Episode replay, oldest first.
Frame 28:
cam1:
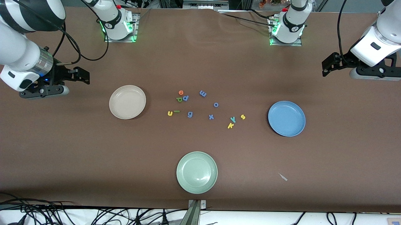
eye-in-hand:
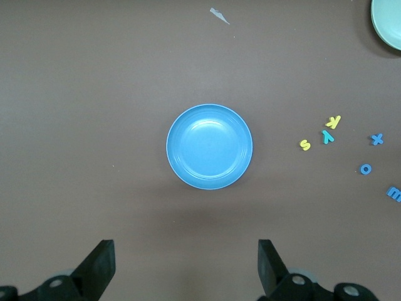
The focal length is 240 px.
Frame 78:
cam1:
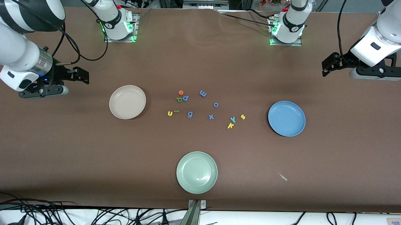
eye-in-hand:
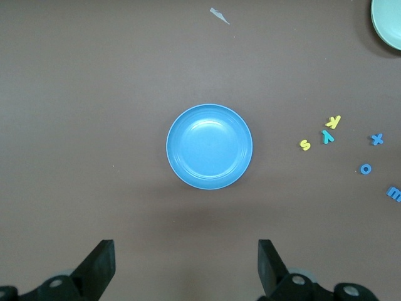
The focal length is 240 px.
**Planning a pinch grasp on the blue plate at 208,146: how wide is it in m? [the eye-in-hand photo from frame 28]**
0.20 meters

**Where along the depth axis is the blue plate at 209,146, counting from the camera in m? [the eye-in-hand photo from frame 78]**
0.57 meters

